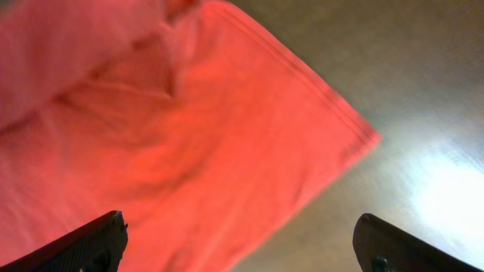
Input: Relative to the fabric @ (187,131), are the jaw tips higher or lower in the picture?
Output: The jaw tips are lower in the picture.
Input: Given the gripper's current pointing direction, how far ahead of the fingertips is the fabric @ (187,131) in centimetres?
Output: About 17.1 centimetres along the axis.
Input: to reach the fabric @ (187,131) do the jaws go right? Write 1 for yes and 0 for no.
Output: 0
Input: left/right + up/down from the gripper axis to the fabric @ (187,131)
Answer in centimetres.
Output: Move the gripper 5.8 centimetres left and 3.5 centimetres down.
